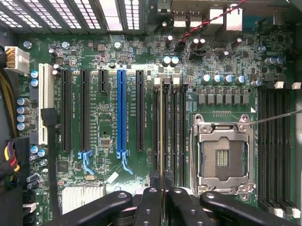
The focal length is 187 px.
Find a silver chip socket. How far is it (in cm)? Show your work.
Location: (222, 153)
Edges: (196, 157), (253, 155)
Span in the image = √((253 - 196)² + (157 - 155)²) = 57 px
Actual span ≈ 6.9 cm
Depth = focal length · actual span / span in the image = 187 · 6.9 / 57 = 22.6 cm
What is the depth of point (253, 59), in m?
0.221
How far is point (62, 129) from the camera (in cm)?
20.1
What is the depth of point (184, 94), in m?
0.212
